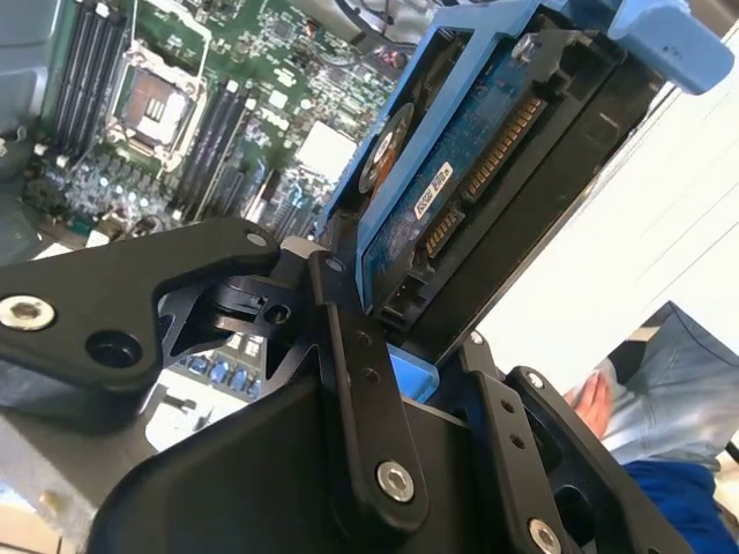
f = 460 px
What's the depth of the surface at (333, 132) in this frame? Tell me briefly. -> It's about 0.446 meters away.
Determine whether the disk located at (462, 186) or the surface at (665, 361) is closer to the camera. Tell me briefly. -> The disk located at (462, 186) is nearer.
Distance from the surface at (385, 246) to the surface at (166, 271)? Tell me briefly. -> The distance is about 0.061 meters.
For this image, is the surface at (166, 271) less than 0.1 meters away from the camera? -> yes
The disk located at (462, 186) is how far from the surface at (701, 441)? Tell me briefly. -> ~1.191 meters
Determine whether the surface at (701, 441) is positioned farther from the camera than the surface at (446, 244). -> yes
Would the surface at (336, 399) be more than 0.1 meters from the camera in this shot? -> no
Find the depth of the surface at (385, 246). Tell me briefly. -> The camera is 0.129 meters from the surface at (385, 246).
